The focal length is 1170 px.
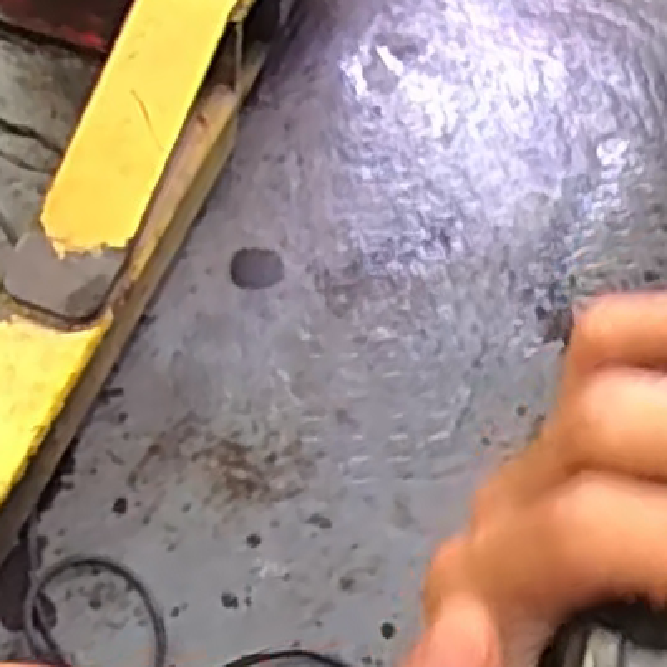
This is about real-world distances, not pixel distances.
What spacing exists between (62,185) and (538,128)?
555 mm

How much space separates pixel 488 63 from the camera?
4.189 feet

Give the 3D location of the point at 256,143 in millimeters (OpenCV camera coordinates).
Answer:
(-78, -193, 1175)

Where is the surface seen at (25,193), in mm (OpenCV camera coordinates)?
(-293, -135, 1119)

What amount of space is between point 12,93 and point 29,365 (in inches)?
17.30

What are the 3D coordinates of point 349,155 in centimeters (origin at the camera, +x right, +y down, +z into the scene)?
(1.6, -18.4, 119.6)

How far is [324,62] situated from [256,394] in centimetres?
43.4

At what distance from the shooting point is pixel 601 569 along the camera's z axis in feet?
0.669

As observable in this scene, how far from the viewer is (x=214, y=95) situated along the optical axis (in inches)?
40.19

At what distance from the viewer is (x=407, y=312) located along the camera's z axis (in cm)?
110.6

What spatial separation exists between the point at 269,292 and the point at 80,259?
212 mm

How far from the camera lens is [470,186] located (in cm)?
120.6

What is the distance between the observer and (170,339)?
105.9 cm

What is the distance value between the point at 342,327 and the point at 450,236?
0.153 metres

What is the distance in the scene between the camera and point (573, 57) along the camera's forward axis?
4.288ft

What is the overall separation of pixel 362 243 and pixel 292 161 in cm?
11.3

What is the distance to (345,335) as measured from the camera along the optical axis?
108.7 cm

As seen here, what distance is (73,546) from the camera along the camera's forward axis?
96.4 centimetres
